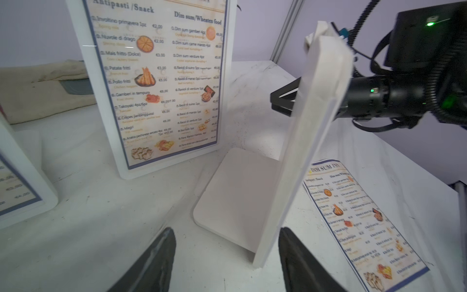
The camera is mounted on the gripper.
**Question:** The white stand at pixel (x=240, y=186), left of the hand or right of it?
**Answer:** right

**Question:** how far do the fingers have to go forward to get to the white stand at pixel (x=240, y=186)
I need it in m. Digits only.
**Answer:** 0.148

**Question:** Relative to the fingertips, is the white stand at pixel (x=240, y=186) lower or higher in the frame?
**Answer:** higher

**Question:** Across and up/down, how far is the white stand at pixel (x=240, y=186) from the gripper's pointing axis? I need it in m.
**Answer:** 0.018 to the right and 0.090 down

